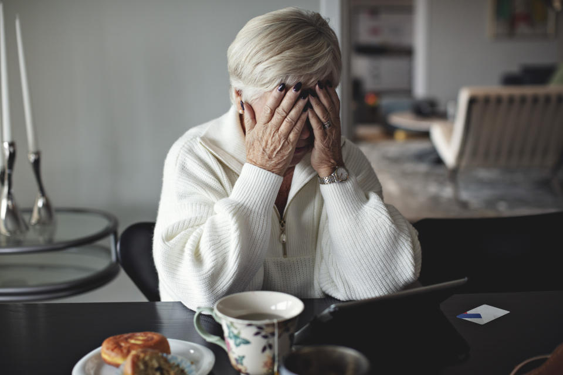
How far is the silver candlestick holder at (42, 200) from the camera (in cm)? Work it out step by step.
Endpoints: (38, 150), (39, 226)
True span ≈ 27.2 cm
Span in pixels = √((39 − 38)² + (226 − 150)²) = 76 px
Focal length ≈ 510 px
Distance = focal length × true span / span in pixels = 510 × 27.2 / 76 = 182.5 cm
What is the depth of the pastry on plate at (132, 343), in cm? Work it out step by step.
Endpoints: (100, 355), (167, 339)
True span ≈ 8.7 cm
Span in pixels = √((167 − 100)² + (355 − 339)²) = 69 px
Distance = focal length × true span / span in pixels = 510 × 8.7 / 69 = 64.3 cm
